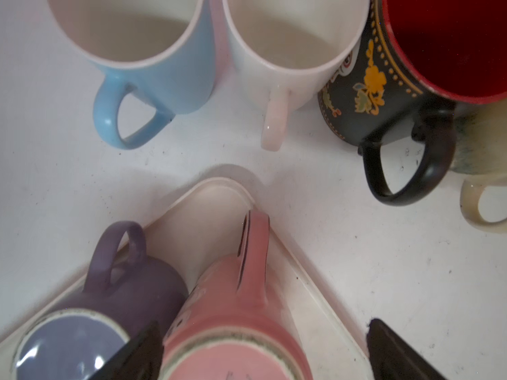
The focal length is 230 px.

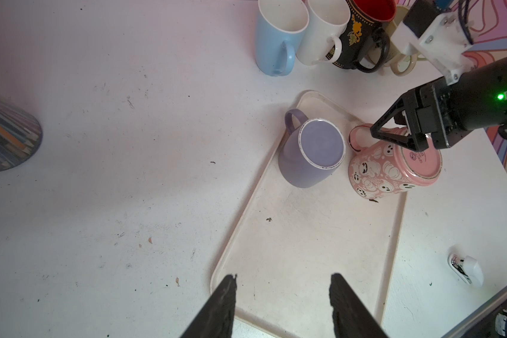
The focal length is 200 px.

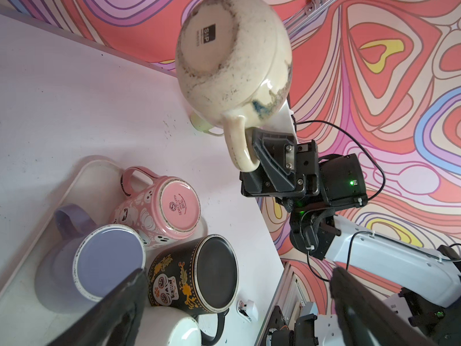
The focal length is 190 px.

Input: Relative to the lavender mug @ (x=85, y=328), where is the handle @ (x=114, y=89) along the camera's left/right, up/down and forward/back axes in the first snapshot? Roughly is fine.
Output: right 21 mm, then up 128 mm, then back 5 mm
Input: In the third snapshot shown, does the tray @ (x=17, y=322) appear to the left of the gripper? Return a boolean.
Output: true
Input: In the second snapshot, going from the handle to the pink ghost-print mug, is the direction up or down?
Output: down
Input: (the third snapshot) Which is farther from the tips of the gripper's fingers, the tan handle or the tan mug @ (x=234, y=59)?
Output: the tan mug
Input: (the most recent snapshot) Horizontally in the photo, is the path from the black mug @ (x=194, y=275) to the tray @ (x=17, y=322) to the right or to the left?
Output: left
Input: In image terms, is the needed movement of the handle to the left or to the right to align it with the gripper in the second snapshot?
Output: left
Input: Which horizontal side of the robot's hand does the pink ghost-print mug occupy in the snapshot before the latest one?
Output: right
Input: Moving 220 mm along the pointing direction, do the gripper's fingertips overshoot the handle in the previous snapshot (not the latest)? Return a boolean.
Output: false
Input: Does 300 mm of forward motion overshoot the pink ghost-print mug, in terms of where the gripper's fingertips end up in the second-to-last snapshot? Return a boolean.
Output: true
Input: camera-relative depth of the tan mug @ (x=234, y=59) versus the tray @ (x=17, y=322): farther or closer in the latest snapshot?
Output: closer
